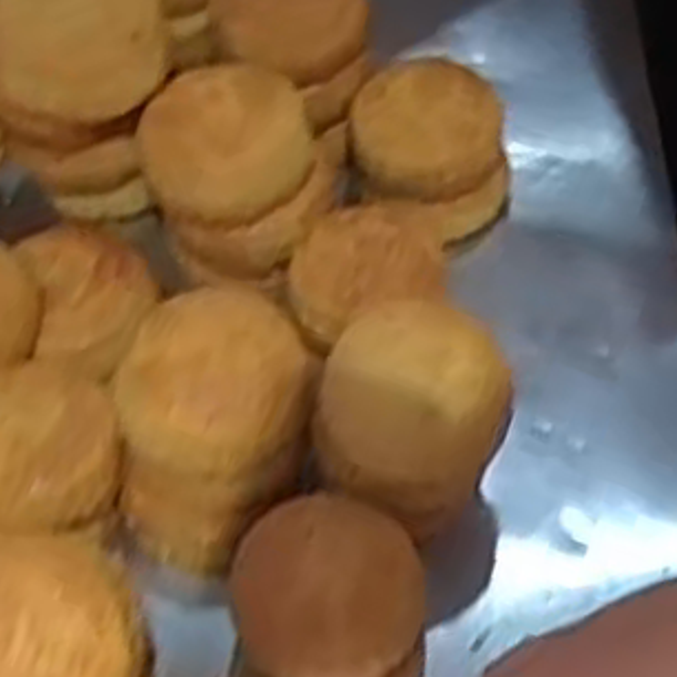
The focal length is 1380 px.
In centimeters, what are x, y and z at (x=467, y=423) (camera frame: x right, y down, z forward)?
(4.7, 3.1, 50.3)

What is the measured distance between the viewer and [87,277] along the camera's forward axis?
60.5cm

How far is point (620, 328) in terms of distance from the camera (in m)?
0.61

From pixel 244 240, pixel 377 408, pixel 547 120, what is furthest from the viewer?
pixel 547 120

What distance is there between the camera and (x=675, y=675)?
39.2 cm

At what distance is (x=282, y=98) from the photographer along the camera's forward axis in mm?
595

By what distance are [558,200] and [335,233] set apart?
0.13 metres

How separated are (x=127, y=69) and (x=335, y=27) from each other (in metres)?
0.09

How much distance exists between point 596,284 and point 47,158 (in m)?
0.26

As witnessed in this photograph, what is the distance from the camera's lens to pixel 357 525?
50.9cm

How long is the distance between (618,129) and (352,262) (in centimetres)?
17.2

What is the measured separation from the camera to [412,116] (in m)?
0.62

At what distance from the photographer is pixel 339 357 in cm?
50.7

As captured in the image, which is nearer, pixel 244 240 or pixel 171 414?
pixel 171 414

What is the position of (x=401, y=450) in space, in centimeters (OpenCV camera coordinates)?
(2.3, 4.0, 50.2)

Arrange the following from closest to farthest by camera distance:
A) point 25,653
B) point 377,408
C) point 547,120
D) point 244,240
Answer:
point 25,653 → point 377,408 → point 244,240 → point 547,120

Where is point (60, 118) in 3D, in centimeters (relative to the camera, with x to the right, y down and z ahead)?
(-11.8, -9.4, 58.9)

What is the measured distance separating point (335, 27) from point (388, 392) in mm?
186

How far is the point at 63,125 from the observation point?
594mm

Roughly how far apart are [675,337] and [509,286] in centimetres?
8.1

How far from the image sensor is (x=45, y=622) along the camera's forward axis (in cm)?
43.4

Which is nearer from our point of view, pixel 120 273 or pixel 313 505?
pixel 313 505

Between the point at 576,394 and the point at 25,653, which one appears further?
the point at 576,394
